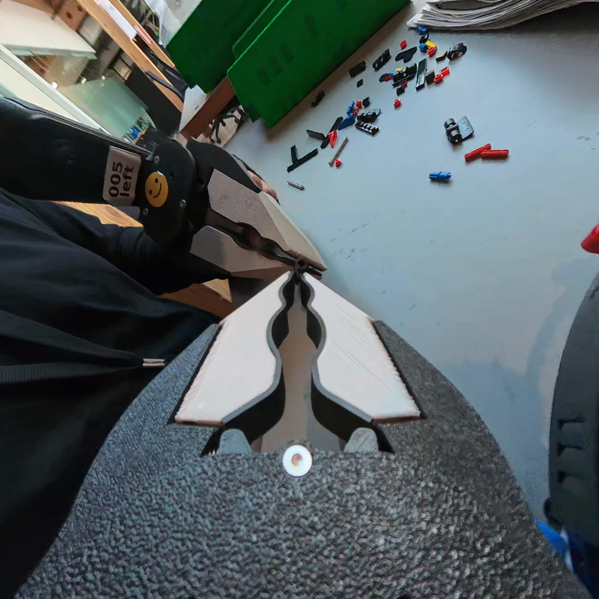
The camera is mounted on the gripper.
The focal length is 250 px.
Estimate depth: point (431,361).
137 mm.

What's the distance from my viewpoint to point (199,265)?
The depth is 189 mm.

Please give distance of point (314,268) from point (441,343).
About 83 mm, straight-line.

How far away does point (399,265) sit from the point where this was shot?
Maybe 176 mm.

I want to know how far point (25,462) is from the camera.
It's roughly 157 mm from the lens.

